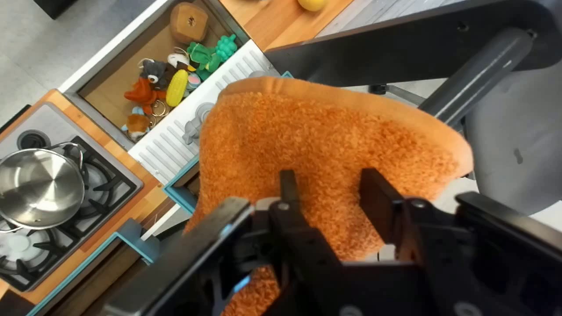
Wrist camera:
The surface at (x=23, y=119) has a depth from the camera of 21 in.
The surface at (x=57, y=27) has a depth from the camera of 39 in.
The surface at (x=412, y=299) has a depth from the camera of 3 in.
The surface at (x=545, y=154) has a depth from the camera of 41 in.
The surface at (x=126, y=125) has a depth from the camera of 25 in.
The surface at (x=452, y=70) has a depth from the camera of 10 in.
